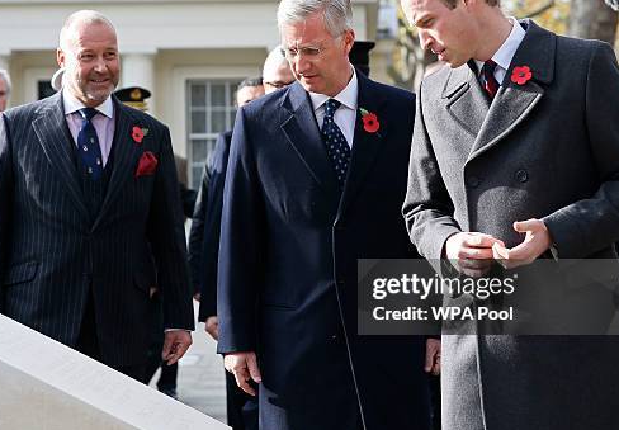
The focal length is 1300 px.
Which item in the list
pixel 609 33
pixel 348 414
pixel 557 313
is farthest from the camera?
pixel 609 33

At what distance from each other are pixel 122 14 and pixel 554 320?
19168mm

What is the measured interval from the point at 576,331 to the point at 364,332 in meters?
1.25

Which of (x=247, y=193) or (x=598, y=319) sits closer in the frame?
(x=598, y=319)

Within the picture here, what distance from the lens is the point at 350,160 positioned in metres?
4.60

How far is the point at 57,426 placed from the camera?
333 cm

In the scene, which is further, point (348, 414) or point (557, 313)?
point (348, 414)

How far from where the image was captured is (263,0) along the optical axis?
21.9m

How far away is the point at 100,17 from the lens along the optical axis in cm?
529

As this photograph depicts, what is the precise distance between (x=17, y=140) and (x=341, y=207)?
1.45 meters

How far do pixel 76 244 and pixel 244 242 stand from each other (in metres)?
0.80

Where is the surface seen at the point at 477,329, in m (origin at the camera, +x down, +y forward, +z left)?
(0.31, 3.55, -0.46)

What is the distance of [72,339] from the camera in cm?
508

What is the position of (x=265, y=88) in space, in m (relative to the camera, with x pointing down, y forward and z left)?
(-0.71, 7.23, 0.24)

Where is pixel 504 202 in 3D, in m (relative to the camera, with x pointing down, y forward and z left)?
(-0.03, 3.49, -0.52)

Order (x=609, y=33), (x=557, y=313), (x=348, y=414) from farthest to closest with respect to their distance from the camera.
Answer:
(x=609, y=33) → (x=348, y=414) → (x=557, y=313)

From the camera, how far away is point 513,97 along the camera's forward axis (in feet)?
11.5

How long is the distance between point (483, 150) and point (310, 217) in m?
1.20

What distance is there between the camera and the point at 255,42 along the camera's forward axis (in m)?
21.9

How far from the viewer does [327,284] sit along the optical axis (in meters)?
4.57

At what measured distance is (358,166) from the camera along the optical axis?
459 cm

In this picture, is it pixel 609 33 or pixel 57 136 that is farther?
pixel 609 33

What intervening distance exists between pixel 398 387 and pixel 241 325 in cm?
60
